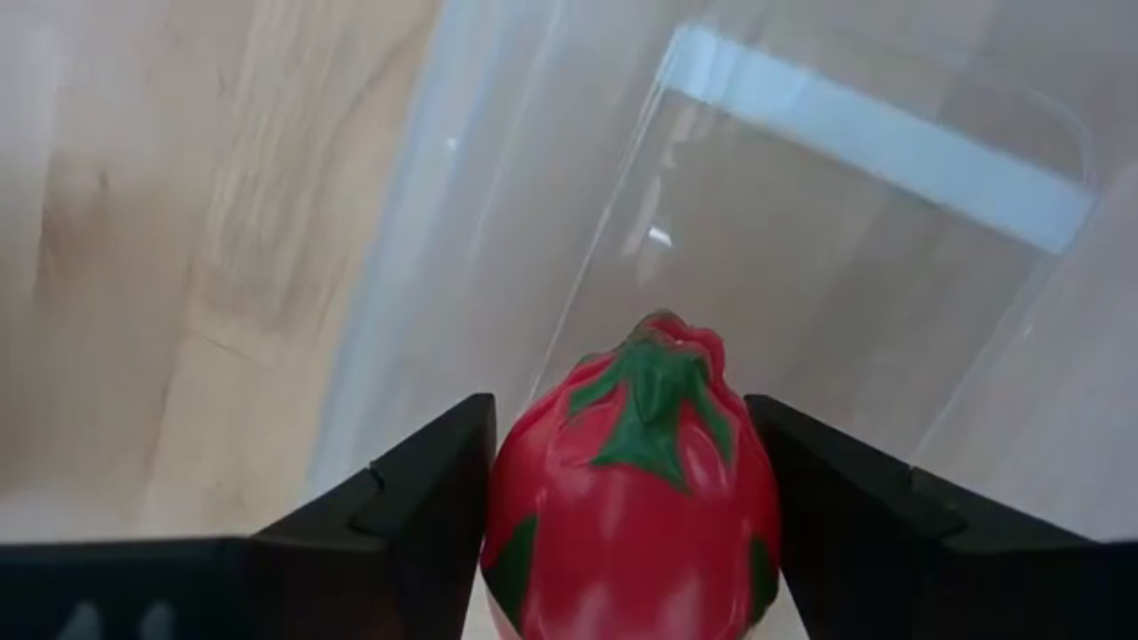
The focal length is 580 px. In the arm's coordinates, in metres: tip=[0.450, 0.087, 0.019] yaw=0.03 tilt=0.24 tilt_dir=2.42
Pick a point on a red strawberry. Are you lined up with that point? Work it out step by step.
Red strawberry: pixel (633, 498)
Where the gripper would land: (627, 425)
Error right in the picture ~ 0.004 m
Error up in the picture ~ 0.004 m
Picture right, in the arm's axes = (cos(yaw), sin(yaw)) = (cos(0.03), sin(0.03)) = (1.000, 0.030)
Picture up, in the arm's axes = (-sin(yaw), cos(yaw)) = (-0.030, 1.000)
Move = error right * picture right + error up * picture up = 0.004 * (1.000, 0.030) + 0.004 * (-0.030, 1.000) = (0.004, 0.004) m
Target = tip + move = (0.450, 0.087) + (0.004, 0.004) = (0.454, 0.091) m
Distance to move = sqrt(0.004**2 + 0.004**2) = 0.006 m
Lined up (within 0.02 m)? 0.006 < 0.02, so yes
